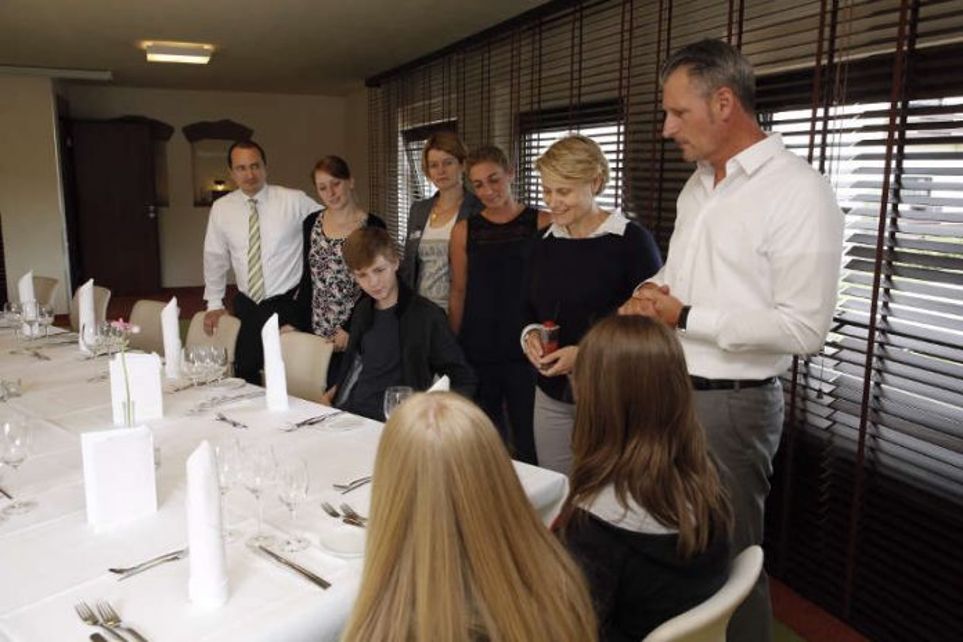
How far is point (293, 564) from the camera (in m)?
1.361
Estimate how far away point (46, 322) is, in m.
3.600
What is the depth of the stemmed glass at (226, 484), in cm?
156.2
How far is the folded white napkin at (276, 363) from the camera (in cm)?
240.0
